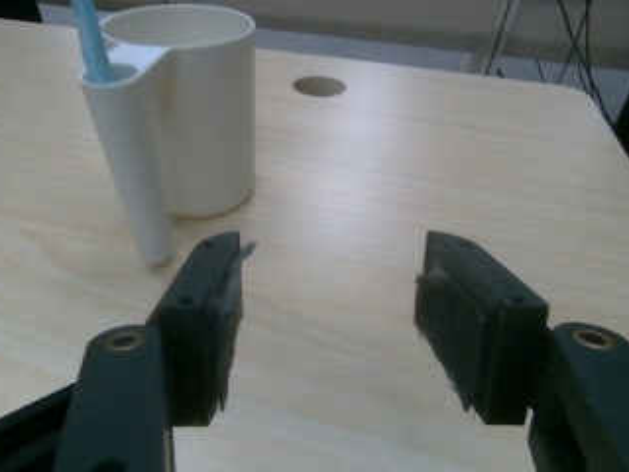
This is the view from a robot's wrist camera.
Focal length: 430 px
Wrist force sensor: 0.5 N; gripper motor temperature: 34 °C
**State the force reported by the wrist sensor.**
0.5 N

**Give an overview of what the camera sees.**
Two dark gripper fingers reach over a pale wooden table, with nothing held between them. On the left stands a white cup with a slim tube-shaped holder attached, and a light blue stick pokes out of the holder. Some dark cables hang in the background at the upper right.

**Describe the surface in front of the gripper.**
It is a light wood-grain tabletop with a round hole near its far edge.

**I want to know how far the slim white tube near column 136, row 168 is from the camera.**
17.3 centimetres

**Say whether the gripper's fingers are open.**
Yes, the two fingers are apart with a clear gap between them.

